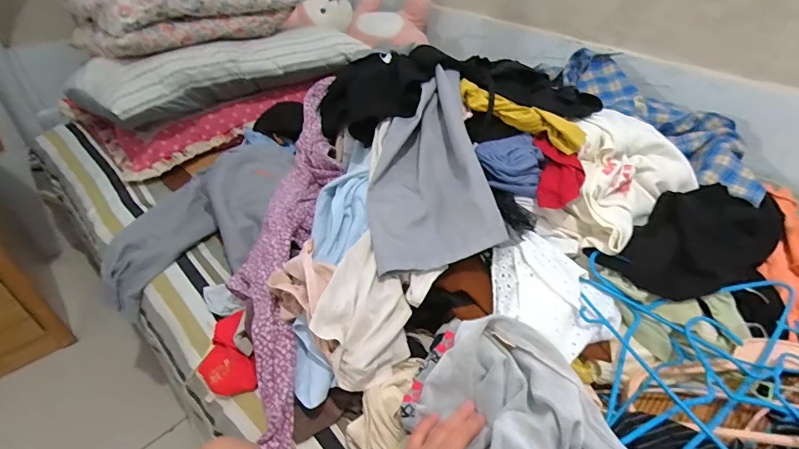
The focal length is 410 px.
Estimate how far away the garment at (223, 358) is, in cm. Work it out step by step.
Edges: (227, 316), (227, 396)
Physical size: about 11.5 cm
Apparent size = 396 - 316 = 80 px
Depth = focal length * physical size / apparent size = 410 * 11.5 / 80 = 58.9 cm
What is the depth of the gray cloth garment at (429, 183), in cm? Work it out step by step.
Edges: (437, 67), (492, 246)
Physical size: about 27.4 cm
Apparent size = sqrt((492 - 437)^2 + (246 - 67)^2) = 187 px
Depth = focal length * physical size / apparent size = 410 * 27.4 / 187 = 60.1 cm
